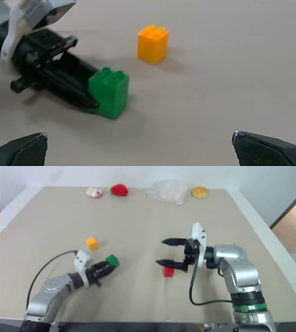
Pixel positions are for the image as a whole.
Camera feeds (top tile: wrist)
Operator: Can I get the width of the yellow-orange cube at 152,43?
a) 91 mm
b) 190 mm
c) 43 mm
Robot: c) 43 mm
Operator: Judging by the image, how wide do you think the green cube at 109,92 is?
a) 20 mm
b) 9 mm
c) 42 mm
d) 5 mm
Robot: c) 42 mm
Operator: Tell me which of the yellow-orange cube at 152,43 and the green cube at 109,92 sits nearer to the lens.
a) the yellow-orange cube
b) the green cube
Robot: b) the green cube
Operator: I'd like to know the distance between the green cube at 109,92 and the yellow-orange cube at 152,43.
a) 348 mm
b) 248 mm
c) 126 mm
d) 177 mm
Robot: c) 126 mm
